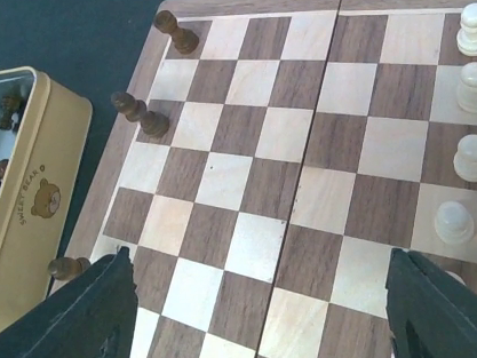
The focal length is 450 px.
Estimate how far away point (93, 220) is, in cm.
28.1
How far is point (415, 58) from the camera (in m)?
0.228
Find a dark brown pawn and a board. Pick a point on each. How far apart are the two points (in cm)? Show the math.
Dark brown pawn: pixel (185, 40), depth ≈ 29.5 cm
Board: pixel (300, 165), depth ≈ 23.3 cm
Gap across the image ≈ 10.2 cm
Depth gap = 29.5 - 23.3 = 6.2 cm
Total distance = √(gap across the image² + depth gap²) = √(10.2² + 6.2²) = 11.9 cm
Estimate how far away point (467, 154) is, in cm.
17.7
